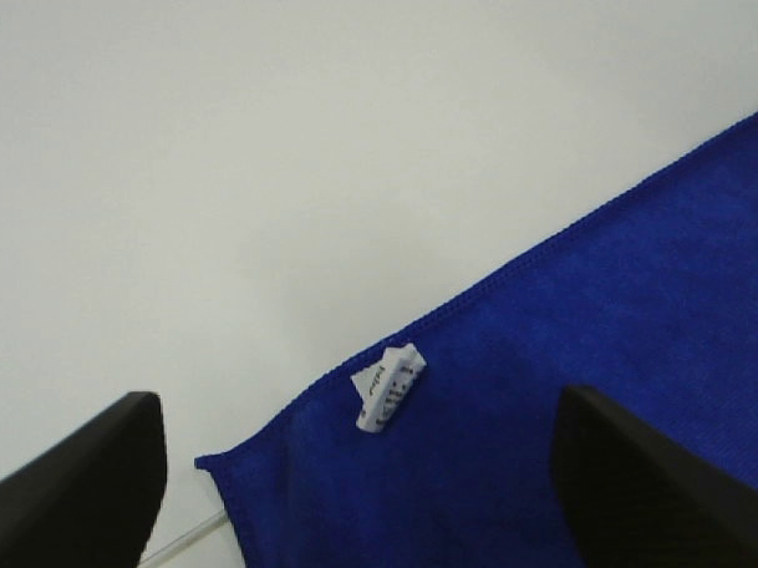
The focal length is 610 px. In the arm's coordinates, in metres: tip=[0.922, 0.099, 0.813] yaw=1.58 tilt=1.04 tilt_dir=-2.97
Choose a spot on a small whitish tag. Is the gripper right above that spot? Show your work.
Small whitish tag: at (382, 385)
Where the gripper would land: (422, 543)
Gap right in the picture: about -0.011 m
Gap up in the picture: about 0.052 m
Picture right, in the arm's axes = (cos(yaw), sin(yaw)) = (cos(1.58), sin(1.58)) = (-0.009, 1.000)
Picture up, in the arm's axes = (-sin(yaw), cos(yaw)) = (-1.000, -0.009)
Move = gap right * picture right + gap up * picture up = -0.011 * (-0.009, 1.000) + 0.052 * (-1.000, -0.009) = (-0.052, -0.011) m
Target = tip + move = (0.922, 0.099) + (-0.052, -0.011) = (0.870, 0.088) m
Length of the move = sqrt((-0.052)^2 + (-0.011)^2) = 0.053 m
Lined up (within 0.02 m)? 0.053 >= 0.02, so no
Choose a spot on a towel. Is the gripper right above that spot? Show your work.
Towel: at (635, 304)
Where the gripper would land: (422, 543)
Gap right in the picture: about 0.079 m
Gap up in the picture: about 0.074 m
Picture right, in the arm's axes = (cos(yaw), sin(yaw)) = (cos(1.58), sin(1.58)) = (-0.009, 1.000)
Picture up, in the arm's axes = (-sin(yaw), cos(yaw)) = (-1.000, -0.009)
Move = gap right * picture right + gap up * picture up = 0.079 * (-0.009, 1.000) + 0.074 * (-1.000, -0.009) = (-0.075, 0.078) m
Target = tip + move = (0.922, 0.099) + (-0.075, 0.078) = (0.847, 0.177) m
Length of the move = sqrt((-0.075)^2 + 0.078^2) = 0.108 m
Lined up (within 0.02 m)? 0.108 >= 0.02, so no
